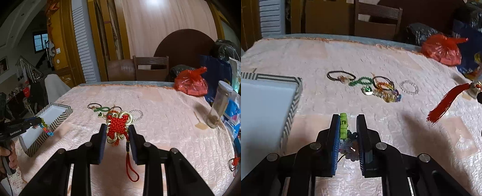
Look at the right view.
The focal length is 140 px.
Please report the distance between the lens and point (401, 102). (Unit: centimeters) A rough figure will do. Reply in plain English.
Looks like 37 cm.
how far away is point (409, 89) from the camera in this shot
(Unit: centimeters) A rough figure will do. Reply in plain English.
Approximately 42 cm.
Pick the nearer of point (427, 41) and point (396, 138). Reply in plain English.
Point (396, 138), it seems.
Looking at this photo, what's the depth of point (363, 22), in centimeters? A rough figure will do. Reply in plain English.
89 cm from the camera.
